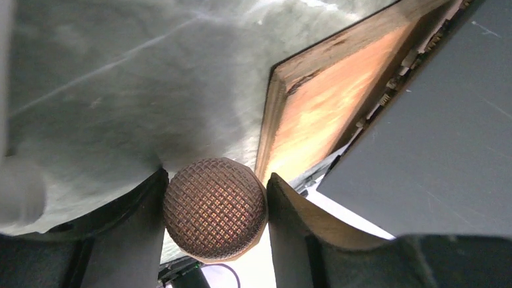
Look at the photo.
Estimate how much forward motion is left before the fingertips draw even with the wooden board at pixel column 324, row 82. 2.5 cm
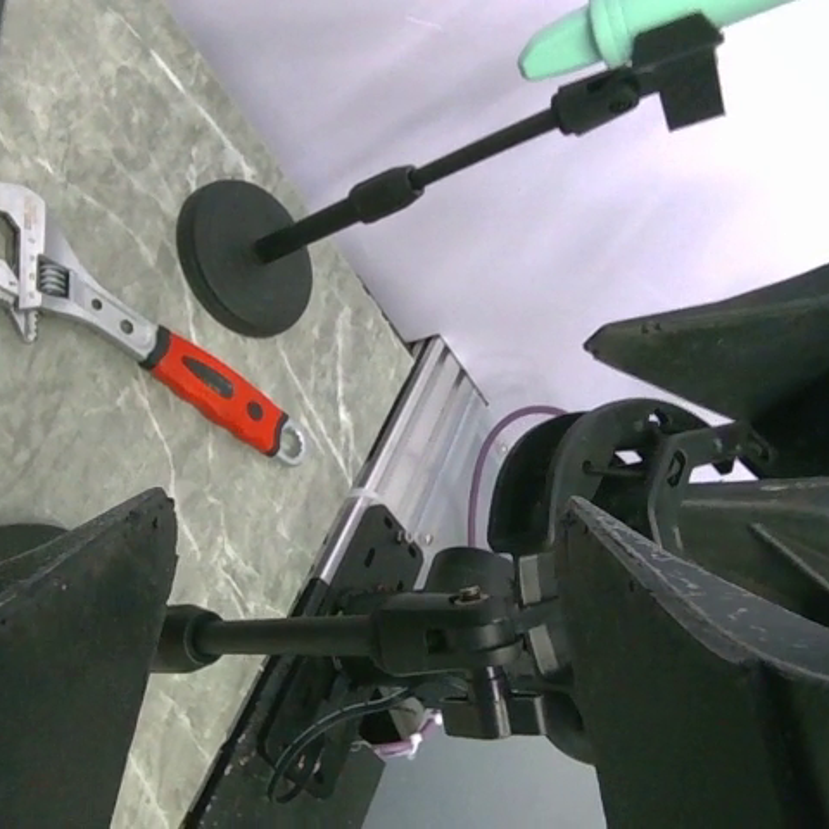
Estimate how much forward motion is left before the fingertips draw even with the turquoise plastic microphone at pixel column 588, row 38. 23.8 cm
